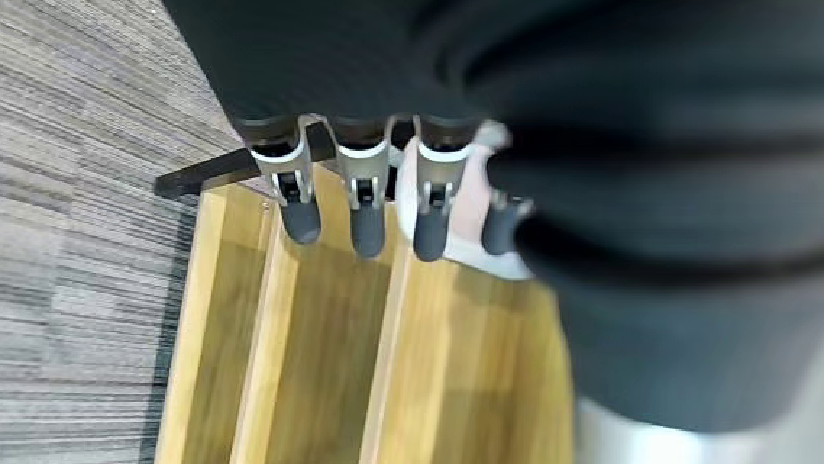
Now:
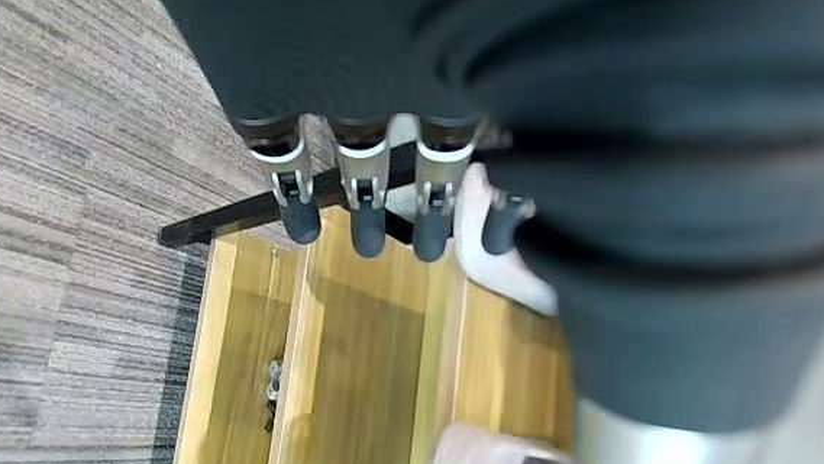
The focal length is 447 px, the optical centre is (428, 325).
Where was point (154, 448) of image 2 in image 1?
[153, 386]
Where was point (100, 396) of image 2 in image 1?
[101, 337]
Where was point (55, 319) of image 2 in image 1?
[56, 265]
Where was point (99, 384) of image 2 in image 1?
[99, 326]
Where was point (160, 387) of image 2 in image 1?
[157, 331]
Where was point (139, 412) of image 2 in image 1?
[138, 353]
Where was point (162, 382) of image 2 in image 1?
[160, 326]
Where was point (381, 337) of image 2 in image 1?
[356, 296]
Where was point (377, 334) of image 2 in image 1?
[352, 293]
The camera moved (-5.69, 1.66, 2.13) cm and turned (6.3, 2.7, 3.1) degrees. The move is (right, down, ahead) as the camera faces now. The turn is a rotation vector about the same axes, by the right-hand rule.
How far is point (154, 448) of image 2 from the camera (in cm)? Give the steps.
Same point in image 1: (153, 386)
Lens distortion: small
Corrected for the turn = (153, 386) rotated by (-6.3, -2.7, -3.1) degrees = (121, 456)
Parallax in x = 121 − 154 = -33 px
Pixels from centre = 121 − 428 = -307 px
Depth = (focal length × move right − pixels from centre × move ahead) ÷ parallax = (447 × (-5.69) − (-307) × 2.13) ÷ (-33) = (-2543.43 − (-653.91)) ÷ (-33) = -1889.52 ÷ (-33) = 57.3 cm
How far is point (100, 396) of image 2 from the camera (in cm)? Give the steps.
Same point in image 1: (101, 337)
Lens distortion: small
Corrected for the turn = (101, 337) rotated by (-6.3, -2.7, -3.1) degrees = (66, 407)
Parallax in x = 66 − 100 = -34 px
Pixels from centre = 66 − 428 = -362 px
Depth = (focal length × move right − pixels from centre × move ahead) ÷ parallax = (447 × (-5.69) − (-362) × 2.13) ÷ (-34) = (-2543.43 − (-771.06)) ÷ (-34) = -1772.37 ÷ (-34) = 52.1 cm
